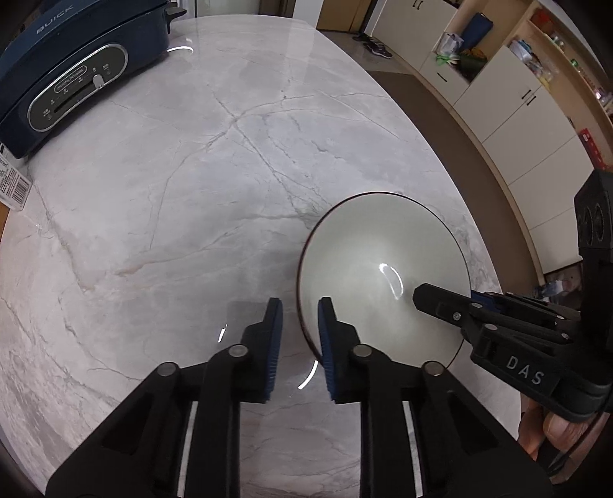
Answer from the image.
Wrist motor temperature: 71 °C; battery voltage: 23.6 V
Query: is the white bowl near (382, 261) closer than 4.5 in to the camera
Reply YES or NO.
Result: NO.
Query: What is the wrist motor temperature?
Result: The wrist motor temperature is 71 °C.
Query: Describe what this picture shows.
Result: A black gripper reaches over a marble-patterned table with a pale round dish and a dark blue appliance on it, while a second device marked DAS touches the dish from the right.
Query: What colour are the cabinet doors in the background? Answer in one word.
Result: White
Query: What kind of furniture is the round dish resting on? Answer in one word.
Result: Table
